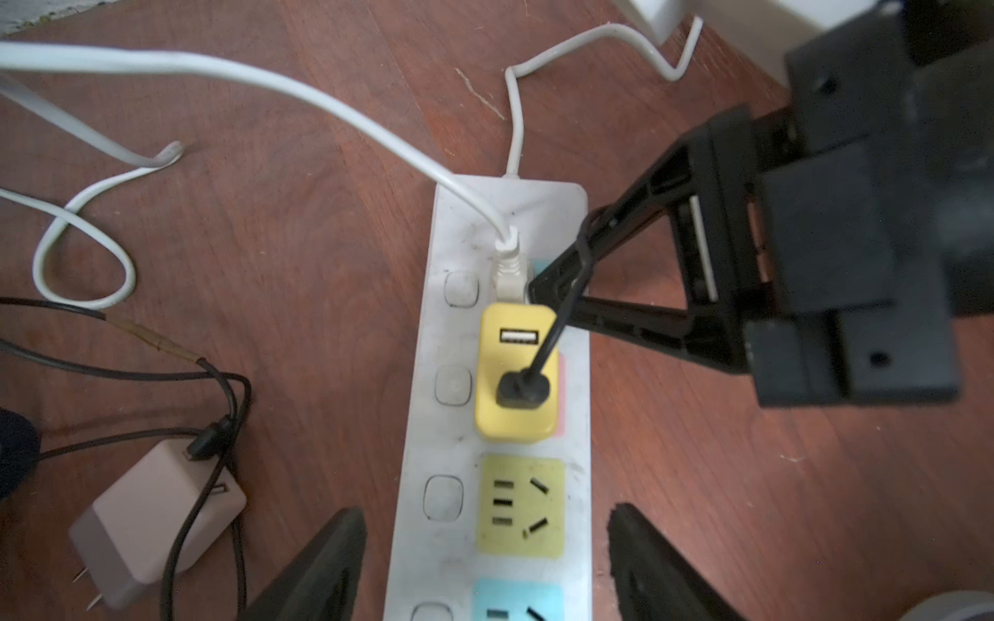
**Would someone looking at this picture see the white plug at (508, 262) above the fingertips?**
yep

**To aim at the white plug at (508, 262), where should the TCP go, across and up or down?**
right by 0.7cm, up by 3.9cm

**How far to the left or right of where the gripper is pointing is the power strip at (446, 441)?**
left by 1.9cm

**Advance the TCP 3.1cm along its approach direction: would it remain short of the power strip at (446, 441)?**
yep

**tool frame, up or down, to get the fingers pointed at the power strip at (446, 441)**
down

